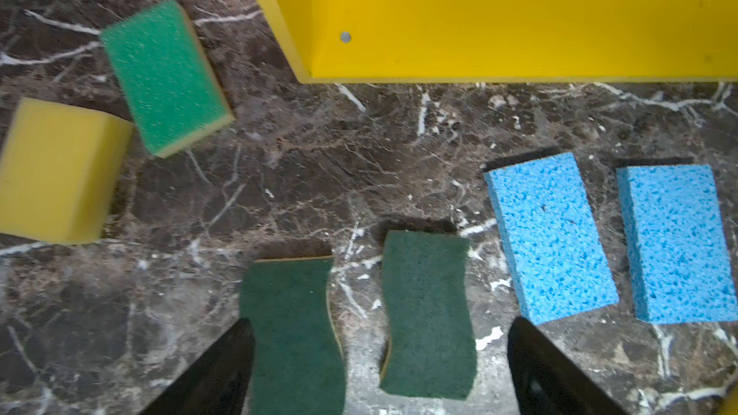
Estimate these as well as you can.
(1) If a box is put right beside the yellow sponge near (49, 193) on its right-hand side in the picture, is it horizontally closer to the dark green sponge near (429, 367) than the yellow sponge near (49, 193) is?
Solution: yes
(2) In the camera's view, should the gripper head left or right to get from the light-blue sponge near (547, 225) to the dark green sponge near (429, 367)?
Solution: left
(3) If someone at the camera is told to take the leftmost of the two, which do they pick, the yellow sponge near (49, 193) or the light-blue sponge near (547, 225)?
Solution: the yellow sponge
